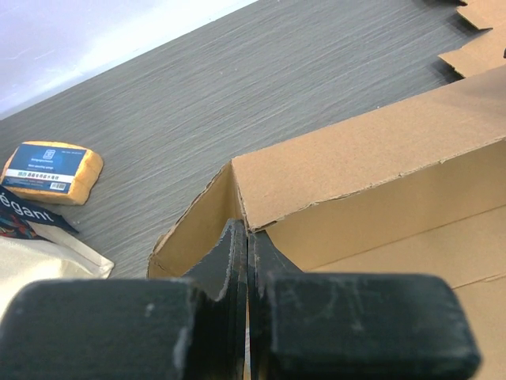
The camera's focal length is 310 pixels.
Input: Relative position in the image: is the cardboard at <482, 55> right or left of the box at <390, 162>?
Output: Right.
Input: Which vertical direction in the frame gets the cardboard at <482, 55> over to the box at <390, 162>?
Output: Down.
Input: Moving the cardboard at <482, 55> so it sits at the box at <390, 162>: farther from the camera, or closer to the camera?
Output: Closer.
